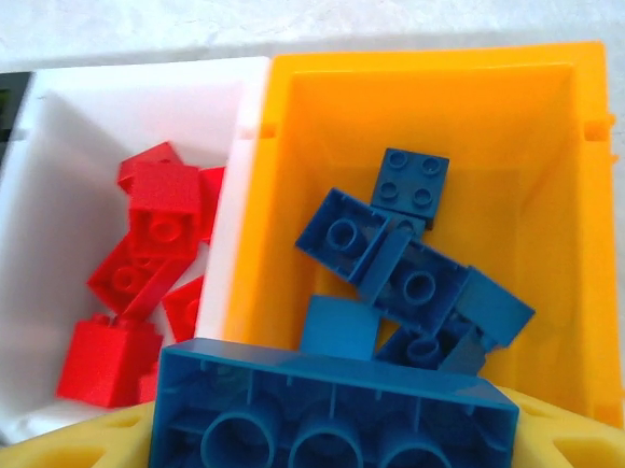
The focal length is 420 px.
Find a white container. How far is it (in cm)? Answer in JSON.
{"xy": [56, 220], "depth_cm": 20.6}
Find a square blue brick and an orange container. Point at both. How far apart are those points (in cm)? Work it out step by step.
Square blue brick: pixel (341, 327), depth ≈ 17.9 cm
Orange container: pixel (518, 117), depth ≈ 16.8 cm
Difference in the image plane ≈ 11.1 cm
Depth difference = 17.9 − 16.8 = 1.1 cm
Straight-line distance = √(difference in the image plane² + depth difference²) = √(11.1² + 1.1²) = 11.2 cm
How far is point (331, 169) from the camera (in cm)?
22.8
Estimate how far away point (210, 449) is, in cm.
7.5
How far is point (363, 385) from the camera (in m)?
0.073
